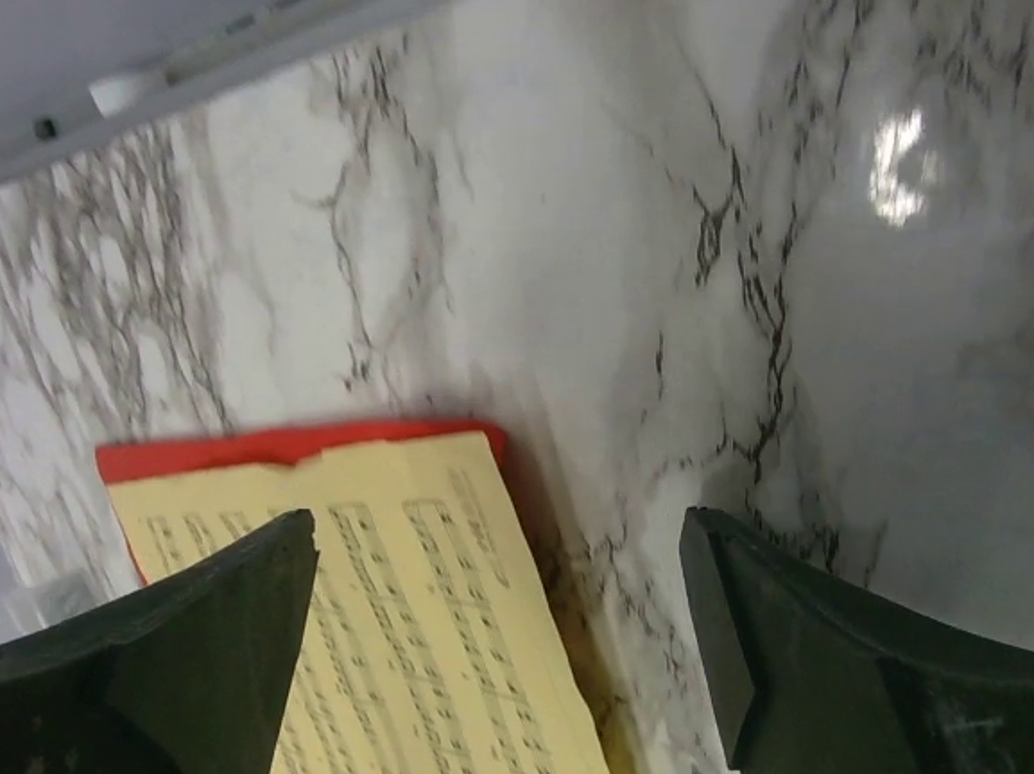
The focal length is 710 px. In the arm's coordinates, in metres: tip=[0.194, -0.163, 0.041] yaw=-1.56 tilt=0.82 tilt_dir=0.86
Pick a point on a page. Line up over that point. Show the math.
Page: pixel (439, 739)
Spot straight below the gripper: (578, 483)
Offset right in the picture ≈ -0.056 m
Offset up in the picture ≈ -0.112 m
Picture right, in the arm's axes = (cos(yaw), sin(yaw)) = (cos(-1.56), sin(-1.56)) = (0.011, -1.000)
Picture up, in the arm's axes = (-sin(yaw), cos(yaw)) = (1.000, 0.011)
Move = offset right · picture right + offset up · picture up = -0.056 · (0.011, -1.000) + (-0.112) · (1.000, 0.011) = (-0.113, 0.055) m
Target = tip + move = (0.194, -0.163) + (-0.113, 0.055) = (0.081, -0.108) m
Length of the move = √((-0.113)² + 0.055²) = 0.126 m
Already lined up (within 0.02 m)? 0.126 ≥ 0.02, so no
